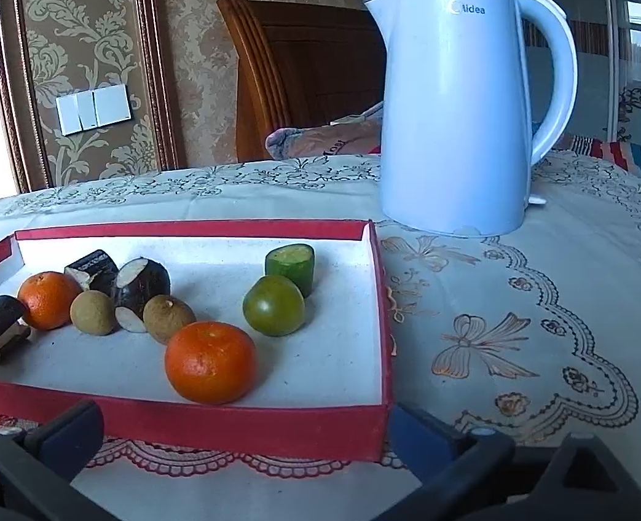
Operator: Locate the wooden headboard and estimate the distance from the camera (cm). If it isn't there, say "skip".
Robot: <297, 70>, 128.1 cm
Operator: How far is it from pixel <292, 145> over to the green tomato @ <273, 305>? Use a full sentence. If it isn't there, say "skip".
Robot: distance from pixel <292, 145> to the green tomato @ <273, 305> is roughly 96.6 cm
Operator: Does the camera see pixel <11, 445> at a greater distance than pixel <59, 27>?
Robot: no
